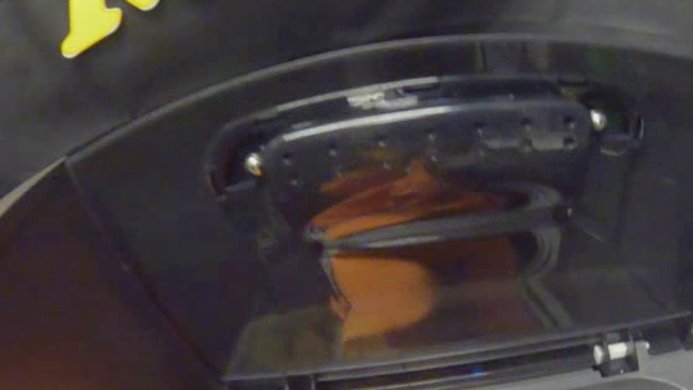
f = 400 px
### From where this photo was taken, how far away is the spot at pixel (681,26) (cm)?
I'd estimate 38.4 cm.

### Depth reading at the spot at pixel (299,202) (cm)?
It's 18.6 cm away.

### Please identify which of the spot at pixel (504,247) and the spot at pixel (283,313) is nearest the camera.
Going with the spot at pixel (504,247).

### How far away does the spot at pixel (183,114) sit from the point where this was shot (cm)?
Estimated at 17.0 cm.

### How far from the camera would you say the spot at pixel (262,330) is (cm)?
About 23.1 cm from the camera.

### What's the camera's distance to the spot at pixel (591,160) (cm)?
That's 16.0 cm.

